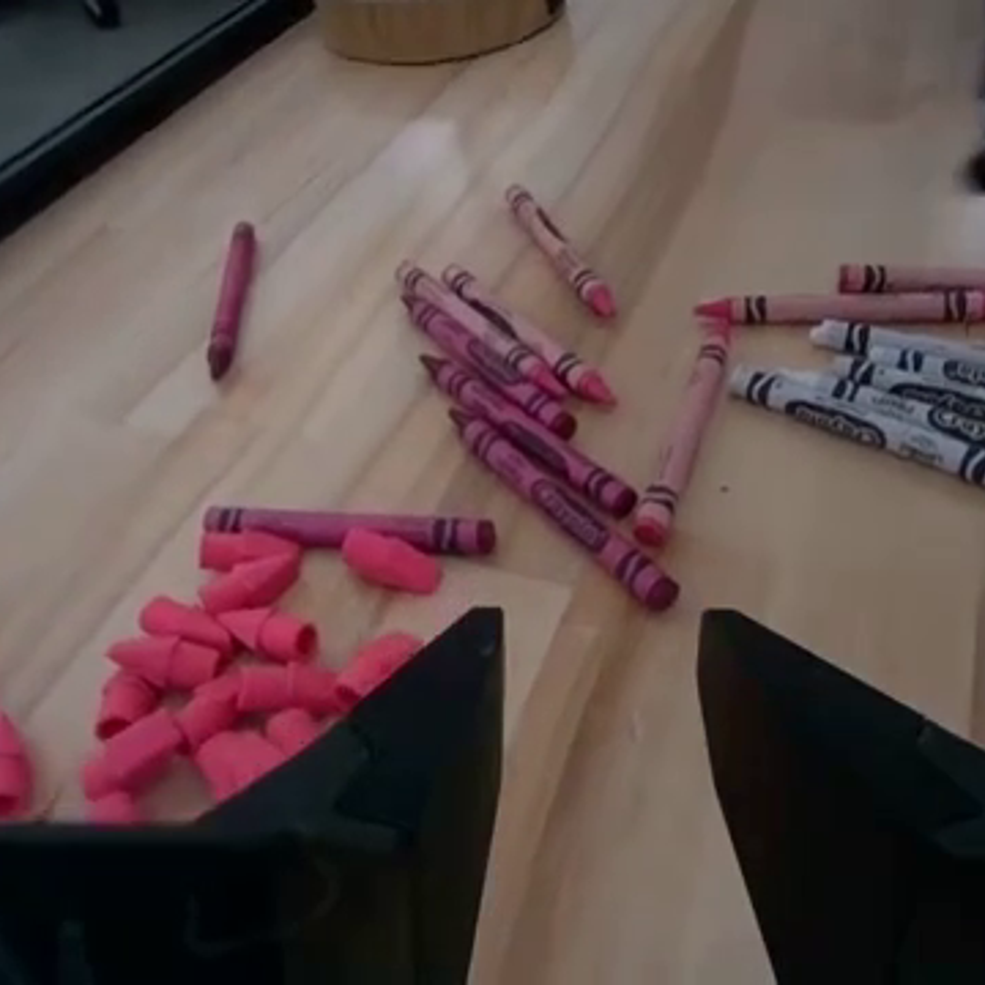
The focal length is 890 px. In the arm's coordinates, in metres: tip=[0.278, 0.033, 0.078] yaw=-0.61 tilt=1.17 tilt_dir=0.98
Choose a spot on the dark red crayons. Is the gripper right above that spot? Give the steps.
Dark red crayons: at (523, 411)
Spot straight below the gripper: (614, 923)
Offset right in the image: about -0.016 m
Offset up in the image: about 0.142 m
Image right, in the arm's axes = (cos(yaw), sin(yaw)) = (cos(-0.61), sin(-0.61)) = (0.820, -0.573)
Image up, in the arm's axes = (-sin(yaw), cos(yaw)) = (0.573, 0.820)
Move = offset right * image right + offset up * image up = -0.016 * (0.820, -0.573) + 0.142 * (0.573, 0.820) = (0.068, 0.126) m
Goal = tip + move = (0.278, 0.033) + (0.068, 0.126) = (0.346, 0.159) m
Distance to move = sqrt(0.068^2 + 0.126^2) = 0.143 m
Lined up (within 0.02 m)? 0.143 >= 0.02, so no
